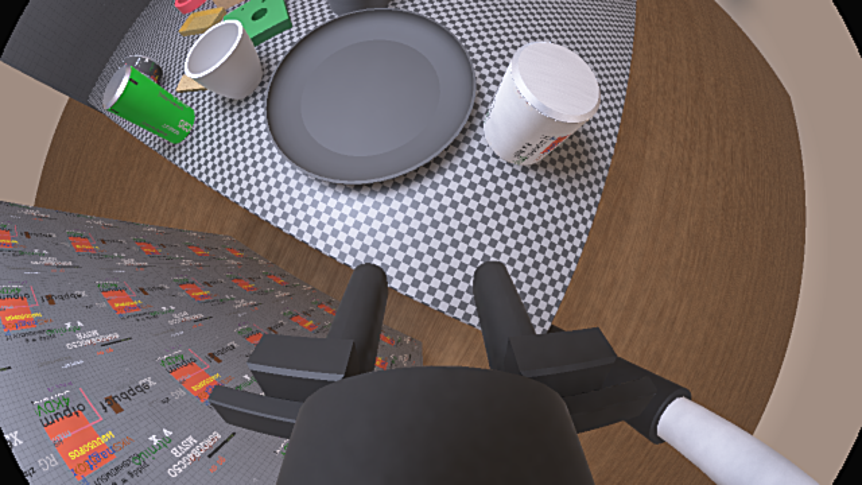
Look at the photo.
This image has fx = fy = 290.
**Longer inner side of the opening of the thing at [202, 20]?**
about 8.9 centimeters

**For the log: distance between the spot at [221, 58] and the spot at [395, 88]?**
about 23.1 centimeters

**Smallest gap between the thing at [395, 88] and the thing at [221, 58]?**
about 2.8 centimeters

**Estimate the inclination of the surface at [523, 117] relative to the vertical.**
about 0°

